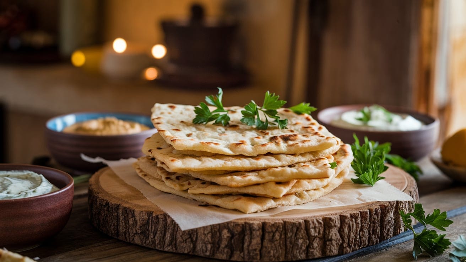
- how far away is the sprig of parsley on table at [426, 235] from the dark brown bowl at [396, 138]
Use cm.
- 24.0 cm
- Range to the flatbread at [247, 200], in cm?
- 65.2 cm
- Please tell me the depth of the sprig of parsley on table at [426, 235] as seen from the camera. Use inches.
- 26.2 in
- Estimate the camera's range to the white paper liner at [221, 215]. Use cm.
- 64.4 cm
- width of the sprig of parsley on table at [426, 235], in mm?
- 47 mm
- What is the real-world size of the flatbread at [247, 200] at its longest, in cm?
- 16.8 cm
